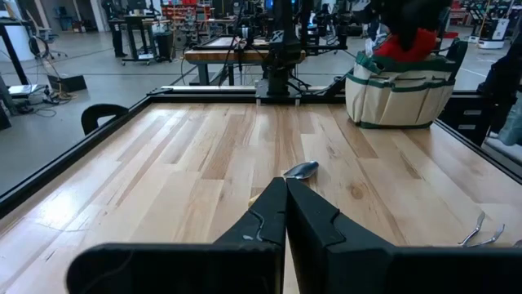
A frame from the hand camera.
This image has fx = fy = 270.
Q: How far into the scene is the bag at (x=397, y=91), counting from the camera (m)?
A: Estimated at 0.528 meters.
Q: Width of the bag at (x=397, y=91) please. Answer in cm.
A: It's about 13.7 centimeters across.
